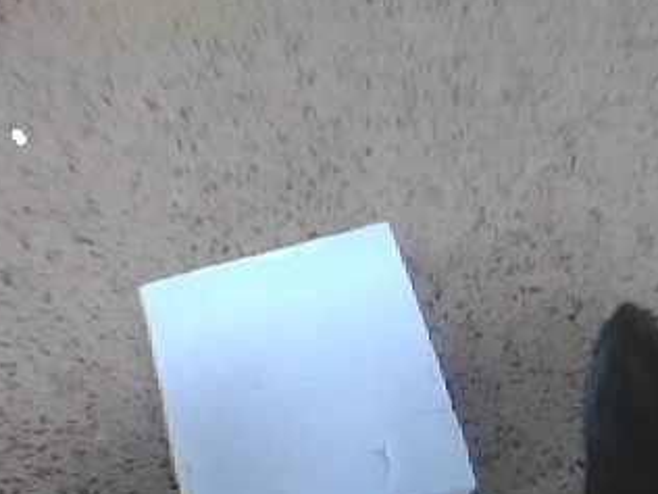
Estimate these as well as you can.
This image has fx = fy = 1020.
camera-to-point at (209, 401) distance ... 21.7 cm
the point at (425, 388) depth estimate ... 21.8 cm
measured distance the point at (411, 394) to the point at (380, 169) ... 10.4 cm
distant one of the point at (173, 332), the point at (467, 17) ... The point at (467, 17)
